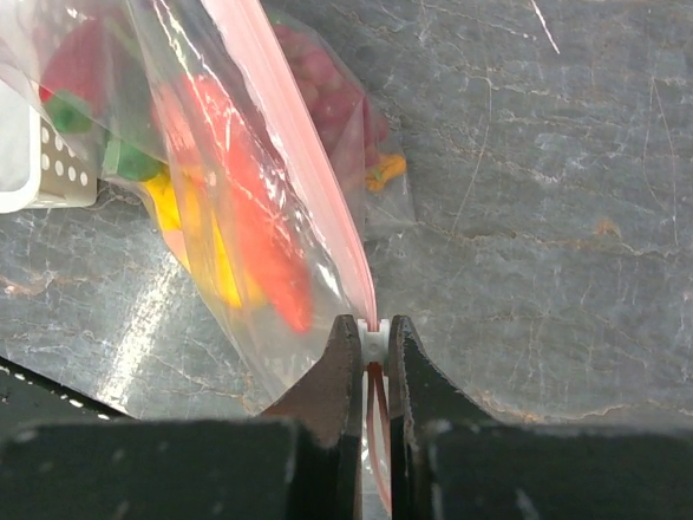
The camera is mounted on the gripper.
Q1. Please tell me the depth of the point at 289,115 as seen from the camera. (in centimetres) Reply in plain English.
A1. The estimated depth of the point at 289,115 from the camera is 14.1 cm.

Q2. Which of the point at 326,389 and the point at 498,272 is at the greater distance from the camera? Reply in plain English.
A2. As for the point at 326,389 and the point at 498,272, the farther away is the point at 498,272.

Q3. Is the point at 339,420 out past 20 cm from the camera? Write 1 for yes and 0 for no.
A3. 0

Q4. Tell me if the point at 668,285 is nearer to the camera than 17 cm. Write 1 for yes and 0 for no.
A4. 0

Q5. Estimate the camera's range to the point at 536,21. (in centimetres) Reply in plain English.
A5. From the viewpoint of this photo, the point at 536,21 is 36.8 cm away.

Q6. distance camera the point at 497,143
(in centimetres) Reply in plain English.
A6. Looking through the camera, the point at 497,143 is about 36.4 cm away.

